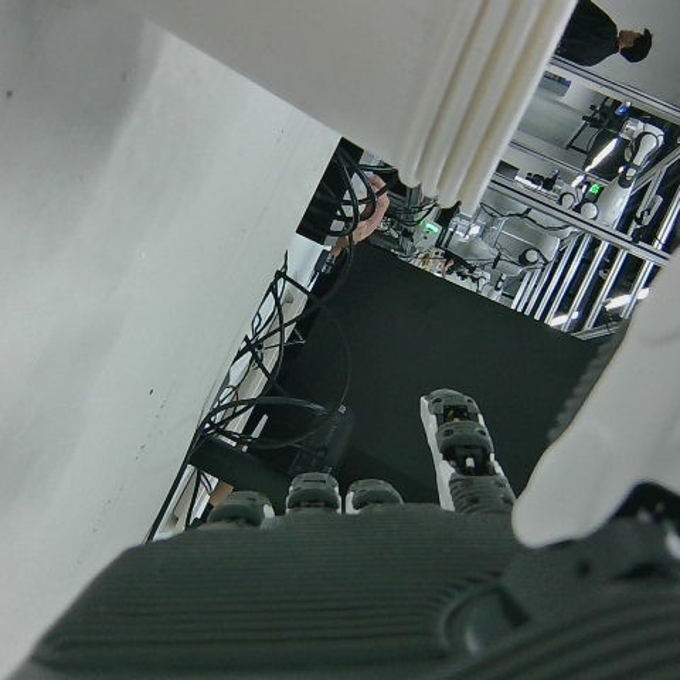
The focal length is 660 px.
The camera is 12.3cm above the table.
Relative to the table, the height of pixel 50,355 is 0.0cm.
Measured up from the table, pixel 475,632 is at 14.4cm.
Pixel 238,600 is 11.8cm above the table.
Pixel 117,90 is 0.0cm above the table.
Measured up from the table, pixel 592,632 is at 15.3cm.
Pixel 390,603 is 13.5cm above the table.
